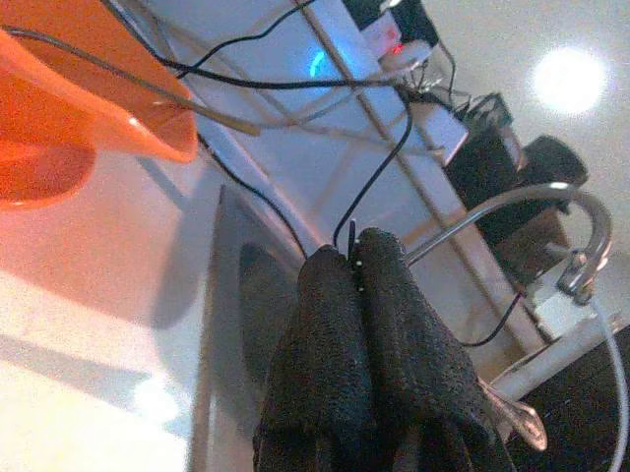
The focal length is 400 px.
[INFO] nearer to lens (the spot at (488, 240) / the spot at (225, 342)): The spot at (225, 342)
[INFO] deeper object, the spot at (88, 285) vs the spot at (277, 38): The spot at (277, 38)
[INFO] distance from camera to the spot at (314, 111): 50.1 cm
